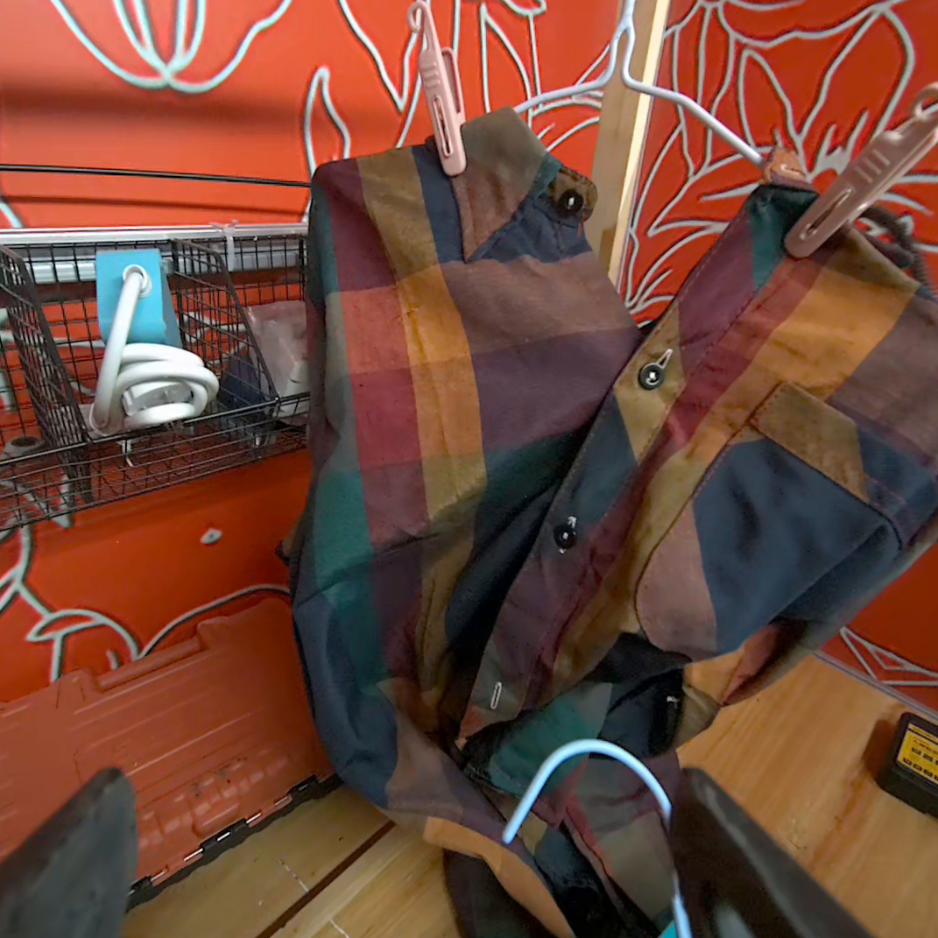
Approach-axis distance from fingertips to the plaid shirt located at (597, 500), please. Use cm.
20.1
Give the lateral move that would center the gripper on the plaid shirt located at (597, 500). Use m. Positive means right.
0.099
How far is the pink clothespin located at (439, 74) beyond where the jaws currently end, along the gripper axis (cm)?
30.2
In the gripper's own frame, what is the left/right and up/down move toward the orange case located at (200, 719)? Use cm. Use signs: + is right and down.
[-16.7, 30.1]
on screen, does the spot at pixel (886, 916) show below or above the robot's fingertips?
below
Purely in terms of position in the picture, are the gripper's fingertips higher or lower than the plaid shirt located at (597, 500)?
lower
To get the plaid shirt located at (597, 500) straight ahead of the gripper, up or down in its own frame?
down
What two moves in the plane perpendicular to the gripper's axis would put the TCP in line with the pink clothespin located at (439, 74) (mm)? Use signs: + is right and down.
[18, -119]
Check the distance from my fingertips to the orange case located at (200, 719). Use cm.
44.2
